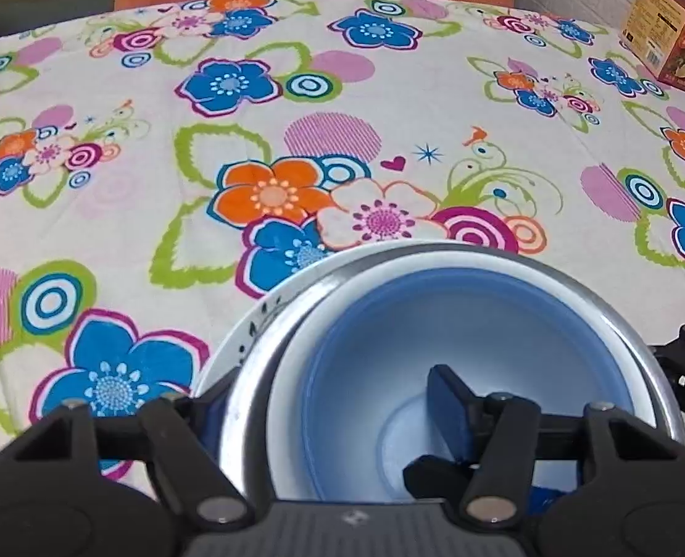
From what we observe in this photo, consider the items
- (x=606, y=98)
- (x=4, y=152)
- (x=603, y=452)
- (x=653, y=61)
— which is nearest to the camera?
(x=603, y=452)

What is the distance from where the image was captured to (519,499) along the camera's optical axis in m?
0.06

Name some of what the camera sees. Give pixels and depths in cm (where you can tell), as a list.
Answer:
- white bowl (290, 378): 11.6 cm
- blue bowl (370, 347): 14.1 cm
- white plate (247, 329)
- steel bowl (247, 385): 11.5 cm
- flowered tablecloth (284, 100): 31.7 cm

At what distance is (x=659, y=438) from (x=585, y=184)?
11.13 inches

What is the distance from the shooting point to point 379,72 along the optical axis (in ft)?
1.16

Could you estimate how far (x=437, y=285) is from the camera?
0.14 m

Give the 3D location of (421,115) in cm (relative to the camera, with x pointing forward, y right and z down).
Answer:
(32.5, 5.9, -12.2)

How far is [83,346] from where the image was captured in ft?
0.64

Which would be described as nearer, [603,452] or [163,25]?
[603,452]

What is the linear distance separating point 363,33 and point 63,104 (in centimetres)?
27.8

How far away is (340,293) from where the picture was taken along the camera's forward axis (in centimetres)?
13.5

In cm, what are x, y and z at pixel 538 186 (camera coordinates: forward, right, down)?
(29.6, 13.6, -6.3)

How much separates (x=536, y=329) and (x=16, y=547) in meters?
0.15

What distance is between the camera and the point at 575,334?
0.14m

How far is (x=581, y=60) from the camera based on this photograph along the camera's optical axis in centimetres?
44.2

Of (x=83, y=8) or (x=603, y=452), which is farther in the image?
(x=83, y=8)

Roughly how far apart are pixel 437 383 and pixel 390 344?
2.0cm

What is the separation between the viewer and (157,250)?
232mm
